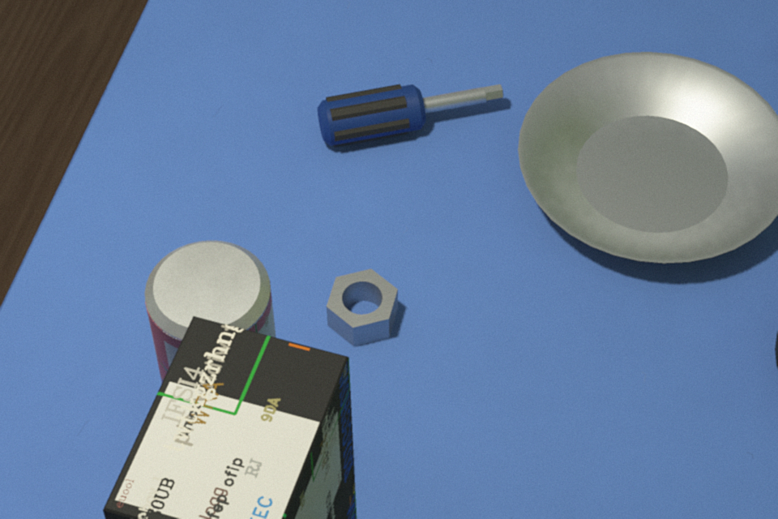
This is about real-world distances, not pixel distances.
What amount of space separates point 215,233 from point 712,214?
0.857 feet

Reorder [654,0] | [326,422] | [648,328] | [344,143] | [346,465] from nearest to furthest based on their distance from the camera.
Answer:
[326,422] < [346,465] < [648,328] < [344,143] < [654,0]

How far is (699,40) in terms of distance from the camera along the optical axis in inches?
39.44

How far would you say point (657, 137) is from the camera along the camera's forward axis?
0.95 meters

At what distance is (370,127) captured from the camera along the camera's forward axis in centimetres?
94.2

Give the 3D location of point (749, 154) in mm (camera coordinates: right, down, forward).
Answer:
(192, -56, 938)

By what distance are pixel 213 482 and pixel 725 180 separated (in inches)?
15.76

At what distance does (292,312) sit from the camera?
892mm

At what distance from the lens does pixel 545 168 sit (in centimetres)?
92.9

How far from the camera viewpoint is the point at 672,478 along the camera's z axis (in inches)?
32.79

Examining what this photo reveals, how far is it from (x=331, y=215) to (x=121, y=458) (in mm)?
177

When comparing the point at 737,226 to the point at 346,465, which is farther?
the point at 737,226

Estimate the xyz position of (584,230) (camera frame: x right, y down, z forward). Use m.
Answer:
(0.100, -0.015, 0.899)

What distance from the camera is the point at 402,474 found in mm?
835

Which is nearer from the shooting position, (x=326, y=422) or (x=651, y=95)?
(x=326, y=422)

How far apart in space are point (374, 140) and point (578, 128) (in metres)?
0.11

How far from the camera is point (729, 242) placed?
2.924 feet

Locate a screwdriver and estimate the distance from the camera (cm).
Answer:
(389, 111), 94.1 cm
